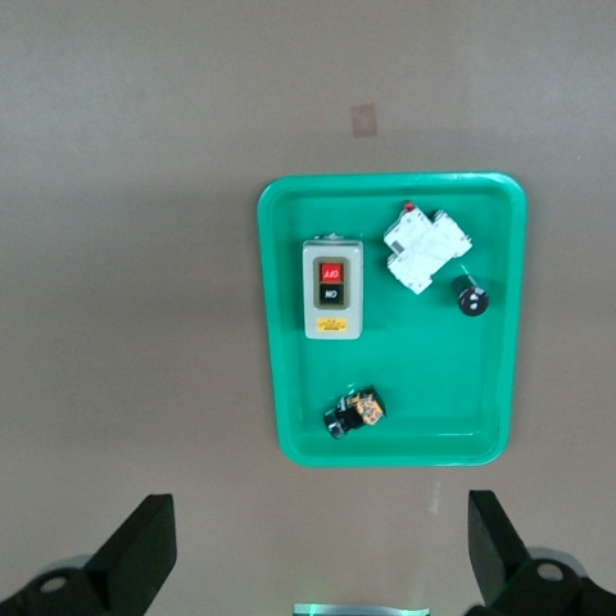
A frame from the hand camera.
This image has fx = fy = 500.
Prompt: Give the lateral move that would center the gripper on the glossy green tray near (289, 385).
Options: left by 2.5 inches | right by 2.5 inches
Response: left by 2.5 inches

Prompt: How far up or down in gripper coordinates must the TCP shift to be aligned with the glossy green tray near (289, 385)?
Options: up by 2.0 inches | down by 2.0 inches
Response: down by 2.0 inches

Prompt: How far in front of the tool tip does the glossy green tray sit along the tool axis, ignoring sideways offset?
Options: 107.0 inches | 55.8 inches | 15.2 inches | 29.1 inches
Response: 15.2 inches

